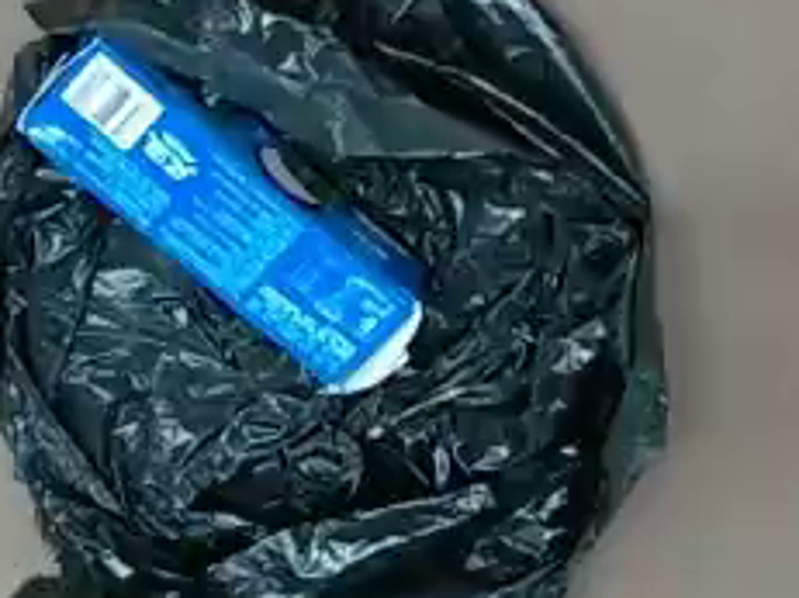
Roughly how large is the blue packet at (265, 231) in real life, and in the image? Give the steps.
Physical size ≈ 18.6 cm
Endpoints: (59, 63), (407, 348)
Size in pixels = sqrt((407 - 59)^2 + (348 - 63)^2) = 450 px
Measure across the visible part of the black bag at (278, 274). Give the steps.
Physical size ≈ 32.5 cm
Endpoints: (9, 86), (613, 508)
Size in pixels = sqrt((613 - 9)^2 + (508 - 86)^2) = 737 px
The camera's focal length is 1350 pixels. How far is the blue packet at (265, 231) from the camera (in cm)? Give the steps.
Depth = focal length * physical size / size in pixels = 1350 * 18.6 / 450 = 55.8 cm
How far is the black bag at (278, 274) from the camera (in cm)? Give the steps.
Depth = focal length * physical size / size in pixels = 1350 * 32.5 / 737 = 59.5 cm
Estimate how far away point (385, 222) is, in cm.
60.9
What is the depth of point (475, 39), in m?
0.572
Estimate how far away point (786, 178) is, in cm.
61.8
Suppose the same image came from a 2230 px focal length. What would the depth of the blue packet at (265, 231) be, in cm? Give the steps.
Depth = focal length * physical size / size in pixels = 2230 * 18.6 / 450 = 92.2 cm
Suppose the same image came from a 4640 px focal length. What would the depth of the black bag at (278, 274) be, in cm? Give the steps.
Depth = focal length * physical size / size in pixels = 4640 * 32.5 / 737 = 204.6 cm
